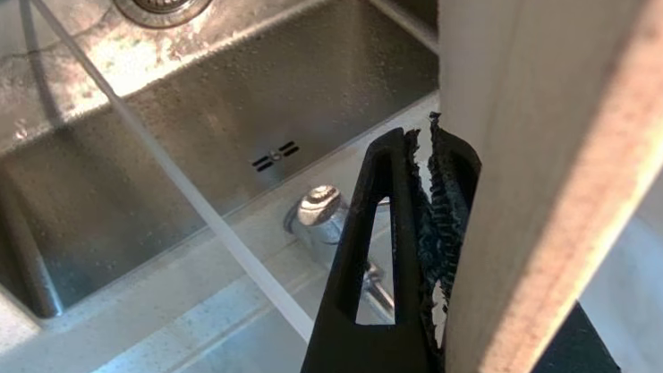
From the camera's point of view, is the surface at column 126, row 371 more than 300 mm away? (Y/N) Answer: Y
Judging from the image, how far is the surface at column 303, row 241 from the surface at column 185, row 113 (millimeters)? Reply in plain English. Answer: That's roughly 193 mm.
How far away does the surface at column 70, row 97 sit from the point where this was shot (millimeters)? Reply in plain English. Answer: It's about 618 mm away.
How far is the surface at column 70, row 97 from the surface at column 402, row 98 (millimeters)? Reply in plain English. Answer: About 353 mm, straight-line.
